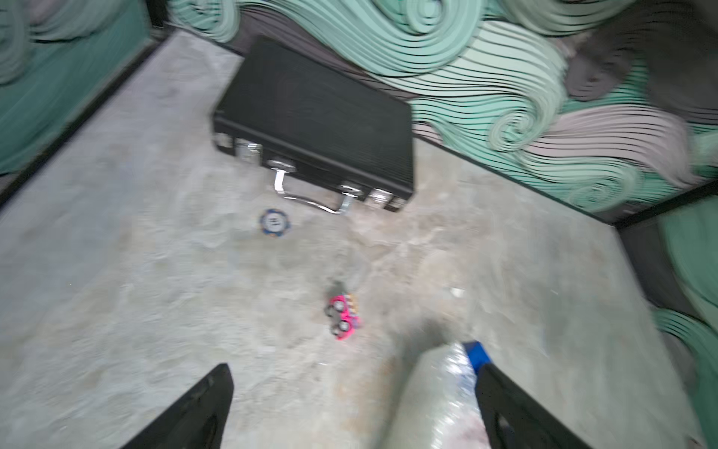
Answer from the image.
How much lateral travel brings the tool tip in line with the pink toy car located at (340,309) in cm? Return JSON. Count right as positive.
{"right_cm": -1.8}
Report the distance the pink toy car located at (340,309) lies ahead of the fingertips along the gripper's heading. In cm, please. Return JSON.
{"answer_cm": 16.9}
